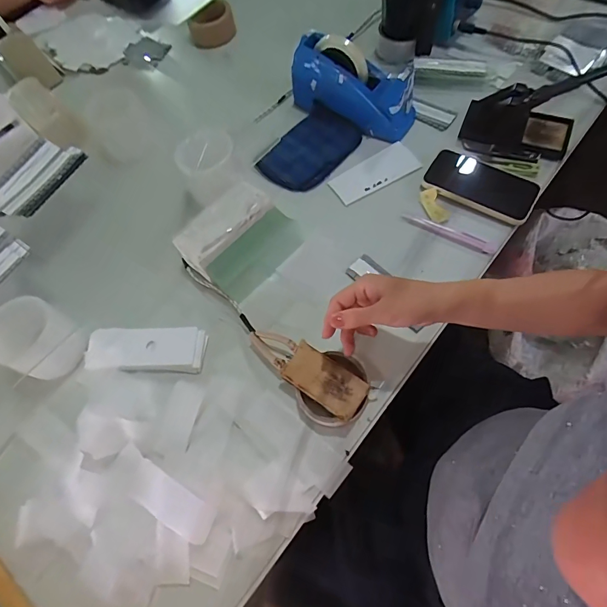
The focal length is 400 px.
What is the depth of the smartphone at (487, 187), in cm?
60.3
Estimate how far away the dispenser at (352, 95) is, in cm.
63.8
